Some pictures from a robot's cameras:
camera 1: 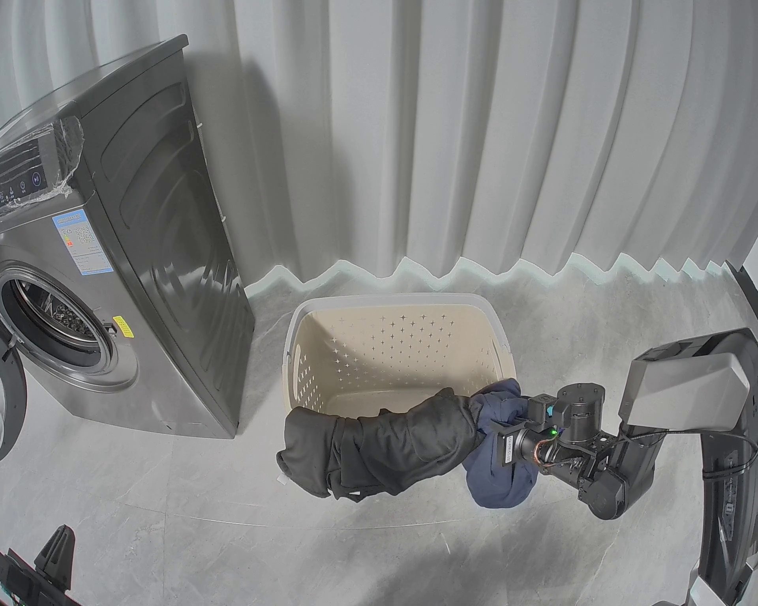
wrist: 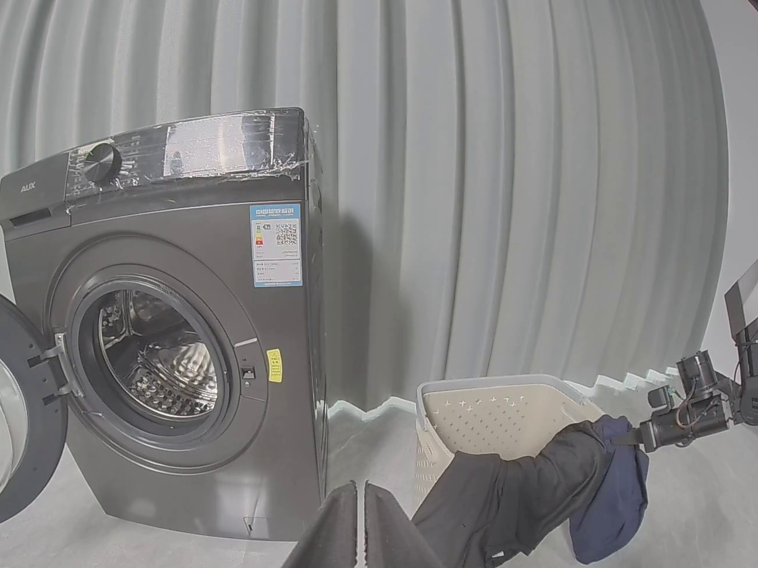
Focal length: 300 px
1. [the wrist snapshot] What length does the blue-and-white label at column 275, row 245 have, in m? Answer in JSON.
{"result_m": 0.113}
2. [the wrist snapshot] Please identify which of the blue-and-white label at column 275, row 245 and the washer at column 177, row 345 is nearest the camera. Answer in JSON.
{"result": "blue-and-white label"}
